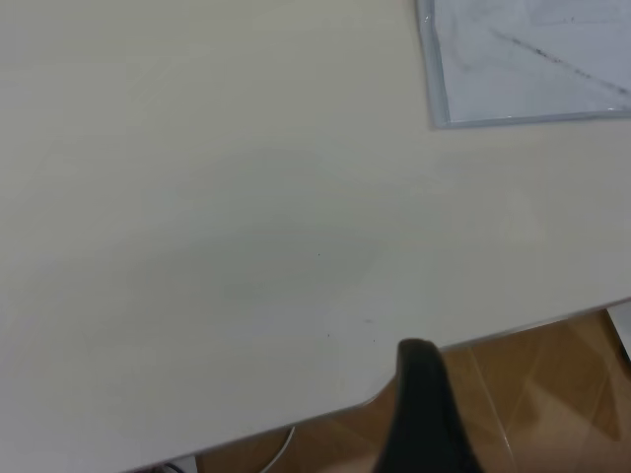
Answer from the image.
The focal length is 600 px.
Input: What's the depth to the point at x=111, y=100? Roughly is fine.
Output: 0.56m
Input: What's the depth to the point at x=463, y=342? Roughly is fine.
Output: 0.48m
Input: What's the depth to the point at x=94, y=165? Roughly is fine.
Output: 0.53m
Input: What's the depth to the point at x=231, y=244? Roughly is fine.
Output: 0.51m
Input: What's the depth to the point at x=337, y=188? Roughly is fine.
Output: 0.53m
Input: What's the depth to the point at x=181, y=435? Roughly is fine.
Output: 0.45m
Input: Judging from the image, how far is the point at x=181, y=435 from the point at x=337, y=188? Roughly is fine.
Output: 0.24m
